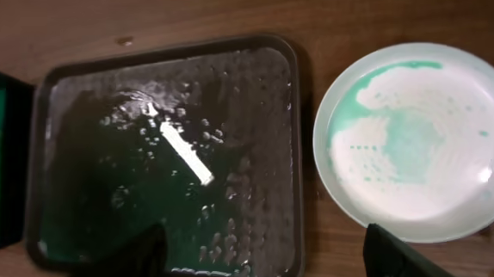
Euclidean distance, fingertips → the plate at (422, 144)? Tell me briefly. About 24.0 cm.
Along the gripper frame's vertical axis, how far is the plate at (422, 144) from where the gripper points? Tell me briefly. Move 5.2 cm down.
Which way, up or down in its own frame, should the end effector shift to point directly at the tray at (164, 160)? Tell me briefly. Shift down.
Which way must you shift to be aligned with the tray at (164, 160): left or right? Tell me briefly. Easy: left.
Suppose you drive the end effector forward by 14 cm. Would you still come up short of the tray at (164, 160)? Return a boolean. true
